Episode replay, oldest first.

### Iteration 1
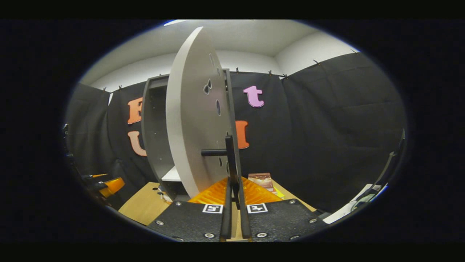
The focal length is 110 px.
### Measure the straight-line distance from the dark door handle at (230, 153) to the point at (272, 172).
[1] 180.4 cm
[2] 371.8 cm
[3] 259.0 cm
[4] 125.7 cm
4

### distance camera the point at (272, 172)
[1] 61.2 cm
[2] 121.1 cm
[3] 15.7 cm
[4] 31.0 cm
2


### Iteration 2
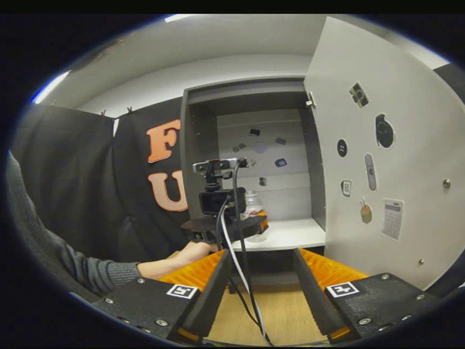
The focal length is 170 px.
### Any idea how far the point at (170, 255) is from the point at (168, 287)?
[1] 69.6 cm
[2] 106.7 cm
2

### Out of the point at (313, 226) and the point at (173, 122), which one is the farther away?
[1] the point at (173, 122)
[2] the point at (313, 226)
1

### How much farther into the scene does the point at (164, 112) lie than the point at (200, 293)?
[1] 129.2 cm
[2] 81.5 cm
2

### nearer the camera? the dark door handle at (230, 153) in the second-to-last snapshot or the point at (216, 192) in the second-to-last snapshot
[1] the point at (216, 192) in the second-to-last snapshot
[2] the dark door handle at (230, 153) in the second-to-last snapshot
1

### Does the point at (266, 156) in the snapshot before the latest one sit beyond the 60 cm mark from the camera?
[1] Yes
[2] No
1


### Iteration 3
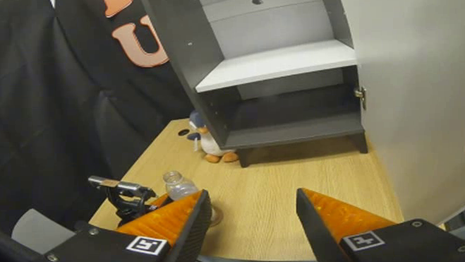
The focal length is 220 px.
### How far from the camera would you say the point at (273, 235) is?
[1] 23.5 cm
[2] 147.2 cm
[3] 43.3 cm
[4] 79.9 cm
3

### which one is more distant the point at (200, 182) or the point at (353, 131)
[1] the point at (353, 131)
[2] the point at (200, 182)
2

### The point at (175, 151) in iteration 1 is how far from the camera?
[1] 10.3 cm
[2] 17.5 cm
1

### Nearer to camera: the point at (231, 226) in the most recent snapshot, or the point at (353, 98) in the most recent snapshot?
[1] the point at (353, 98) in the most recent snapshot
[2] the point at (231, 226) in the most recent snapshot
2

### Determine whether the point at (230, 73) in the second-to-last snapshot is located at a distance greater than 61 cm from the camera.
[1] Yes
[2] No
1

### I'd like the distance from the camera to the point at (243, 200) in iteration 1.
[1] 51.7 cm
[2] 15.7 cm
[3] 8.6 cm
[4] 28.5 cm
3

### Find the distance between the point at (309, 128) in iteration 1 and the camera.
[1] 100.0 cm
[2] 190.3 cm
1

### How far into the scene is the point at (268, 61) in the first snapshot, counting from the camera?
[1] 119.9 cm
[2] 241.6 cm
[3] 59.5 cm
1

